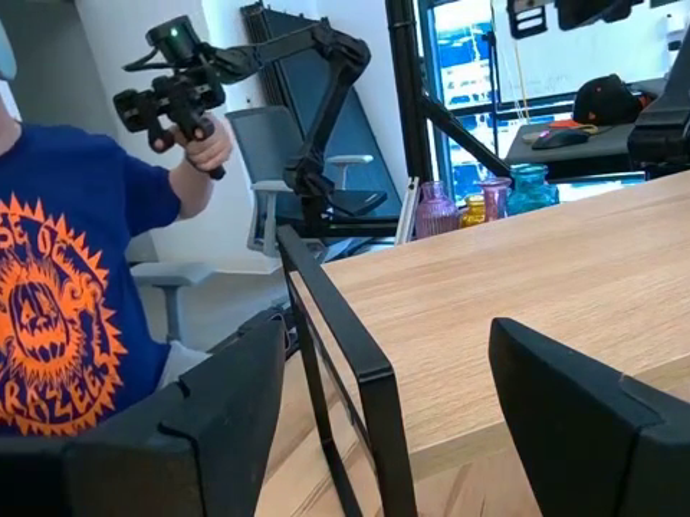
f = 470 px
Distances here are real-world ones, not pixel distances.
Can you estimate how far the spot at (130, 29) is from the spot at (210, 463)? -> 3.473m
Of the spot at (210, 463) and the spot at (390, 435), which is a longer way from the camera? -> The spot at (390, 435)
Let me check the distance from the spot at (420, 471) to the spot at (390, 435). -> 0.022m
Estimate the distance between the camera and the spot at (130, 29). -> 2.913m
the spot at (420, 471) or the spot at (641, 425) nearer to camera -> The spot at (641, 425)
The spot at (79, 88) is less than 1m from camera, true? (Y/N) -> N
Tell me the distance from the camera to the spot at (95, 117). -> 3.308m
